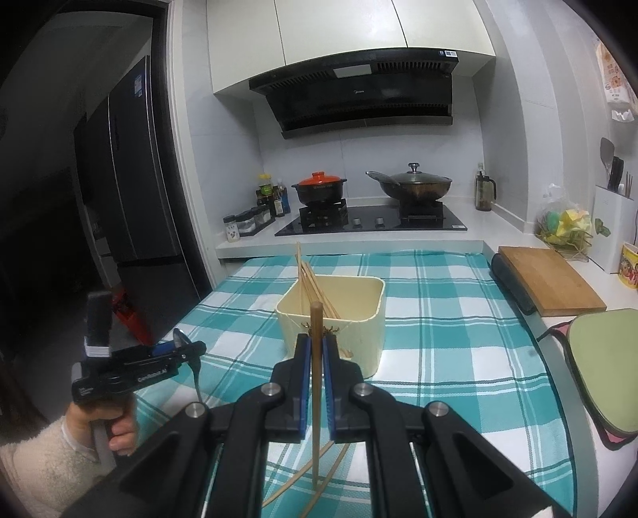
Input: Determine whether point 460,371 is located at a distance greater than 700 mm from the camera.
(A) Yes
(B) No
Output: B
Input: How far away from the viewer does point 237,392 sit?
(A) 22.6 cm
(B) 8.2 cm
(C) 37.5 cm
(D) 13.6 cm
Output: C
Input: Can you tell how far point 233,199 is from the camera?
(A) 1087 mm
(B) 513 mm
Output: A
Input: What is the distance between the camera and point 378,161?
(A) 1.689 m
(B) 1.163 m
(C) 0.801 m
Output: B
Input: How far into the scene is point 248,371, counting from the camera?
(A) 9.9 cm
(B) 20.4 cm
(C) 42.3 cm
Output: C
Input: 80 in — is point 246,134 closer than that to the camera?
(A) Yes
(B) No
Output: A
